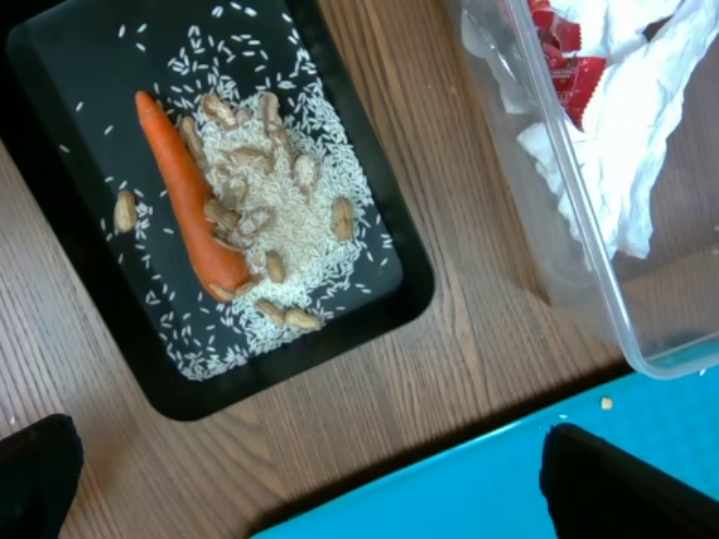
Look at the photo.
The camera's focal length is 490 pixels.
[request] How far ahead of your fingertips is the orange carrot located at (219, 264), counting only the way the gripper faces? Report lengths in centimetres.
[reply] About 20.3 cm
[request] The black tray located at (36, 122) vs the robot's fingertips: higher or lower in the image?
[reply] Higher
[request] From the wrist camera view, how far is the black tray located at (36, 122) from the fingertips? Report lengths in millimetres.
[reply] About 297 mm
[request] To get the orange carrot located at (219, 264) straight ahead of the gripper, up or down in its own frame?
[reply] Down
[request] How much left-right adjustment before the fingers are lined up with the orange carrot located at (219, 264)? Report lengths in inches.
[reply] Left 2.3 in
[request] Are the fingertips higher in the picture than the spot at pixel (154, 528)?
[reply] Yes
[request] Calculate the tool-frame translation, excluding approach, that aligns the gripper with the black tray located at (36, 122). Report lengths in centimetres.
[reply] Left 17.3 cm; up 2.3 cm
